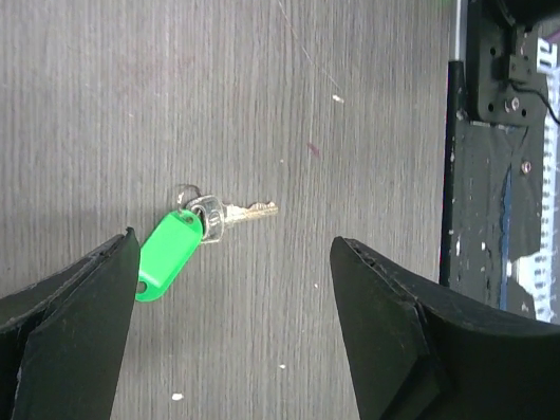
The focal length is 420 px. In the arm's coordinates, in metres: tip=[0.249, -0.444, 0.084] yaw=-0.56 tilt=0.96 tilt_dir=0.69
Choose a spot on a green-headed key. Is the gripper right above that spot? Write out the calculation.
Green-headed key: at (173, 241)
Spot straight below the gripper: (188, 232)
Offset right in the image ≈ -0.007 m
Offset up in the image ≈ -0.004 m
Image right, in the arm's axes = (cos(yaw), sin(yaw)) = (cos(-0.56), sin(-0.56)) = (0.847, -0.531)
Image up, in the arm's axes = (-sin(yaw), cos(yaw)) = (0.531, 0.847)
Move = offset right × image right + offset up × image up = -0.007 × (0.847, -0.531) + (-0.004) × (0.531, 0.847) = (-0.008, 0.000) m
Target = tip + move = (0.249, -0.444) + (-0.008, 0.000) = (0.241, -0.444) m
Length of the move = √((-0.008)² + 0.000²) = 0.008 m
Lined up (within 0.02 m)? 0.008 < 0.02, so yes
